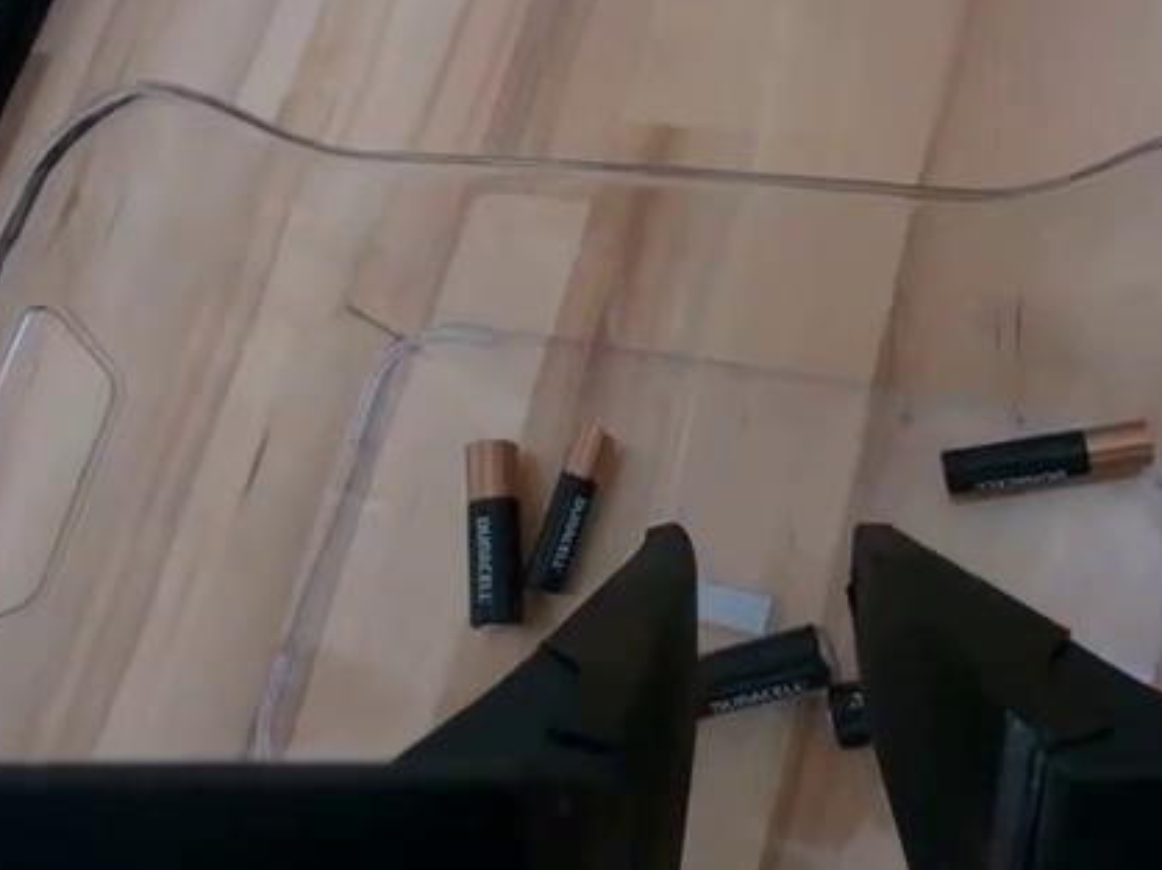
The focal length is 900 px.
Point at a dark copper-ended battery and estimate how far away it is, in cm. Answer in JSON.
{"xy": [574, 493], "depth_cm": 23.3}
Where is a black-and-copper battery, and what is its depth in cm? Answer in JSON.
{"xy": [1099, 451], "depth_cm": 19.2}
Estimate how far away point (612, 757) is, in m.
0.058
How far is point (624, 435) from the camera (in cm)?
24.4
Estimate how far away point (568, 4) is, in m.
0.293
